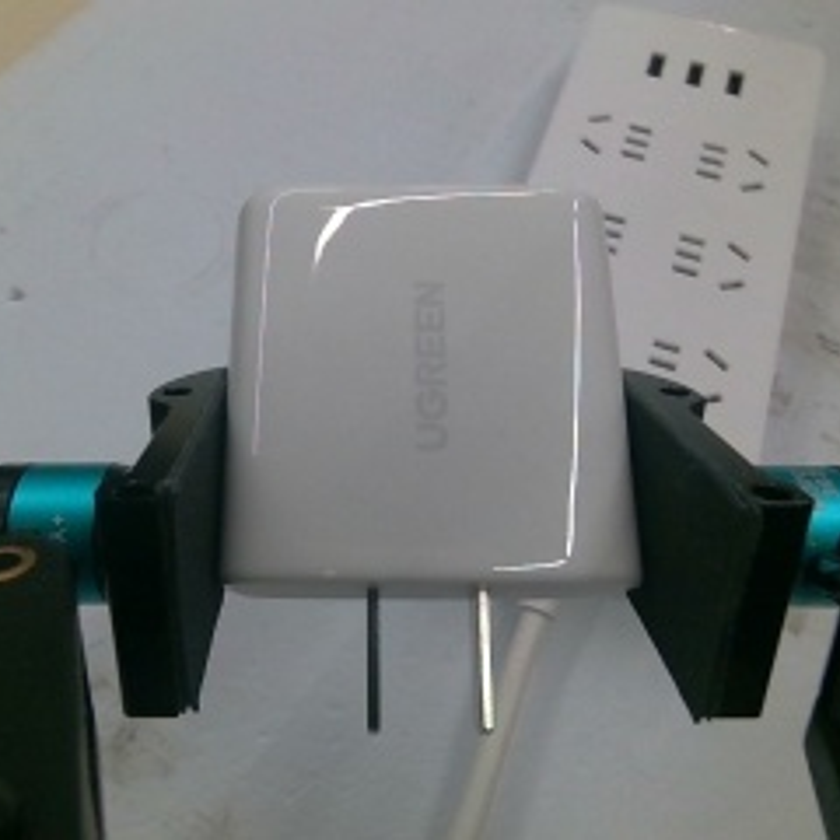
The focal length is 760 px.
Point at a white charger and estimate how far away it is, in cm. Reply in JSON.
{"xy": [428, 435], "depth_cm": 9.4}
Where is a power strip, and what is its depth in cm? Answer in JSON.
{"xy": [687, 106], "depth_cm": 26.4}
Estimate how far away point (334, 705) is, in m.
0.21
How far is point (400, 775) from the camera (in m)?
0.20
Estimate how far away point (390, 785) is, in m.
0.20
